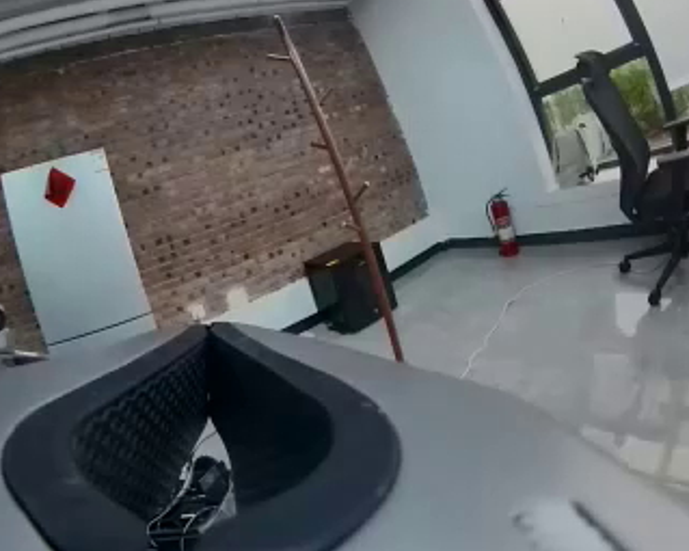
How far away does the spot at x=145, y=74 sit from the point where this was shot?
163.0 centimeters

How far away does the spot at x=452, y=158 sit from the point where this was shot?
282.3 centimeters

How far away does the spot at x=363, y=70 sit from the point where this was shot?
274.4 centimeters

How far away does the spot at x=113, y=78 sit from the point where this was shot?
150.0 centimeters

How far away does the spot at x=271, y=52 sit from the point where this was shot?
218.3 centimeters

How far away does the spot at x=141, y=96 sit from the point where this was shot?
164.1 centimeters

